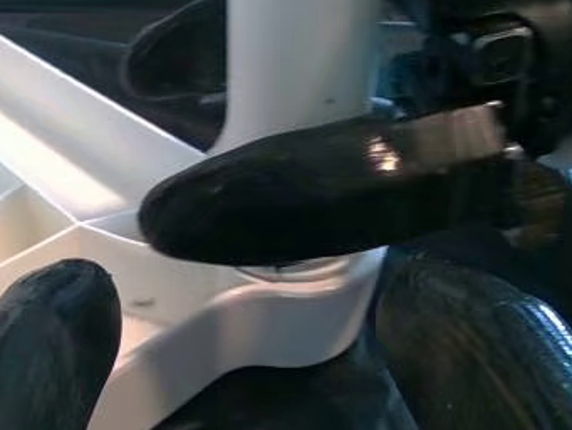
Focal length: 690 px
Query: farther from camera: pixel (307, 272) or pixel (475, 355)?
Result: Pixel (307, 272)
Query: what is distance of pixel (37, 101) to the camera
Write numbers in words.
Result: Two hundred forty millimetres
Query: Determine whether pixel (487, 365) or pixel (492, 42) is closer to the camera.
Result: Pixel (487, 365)
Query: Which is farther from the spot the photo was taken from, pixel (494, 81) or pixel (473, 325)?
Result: Pixel (494, 81)
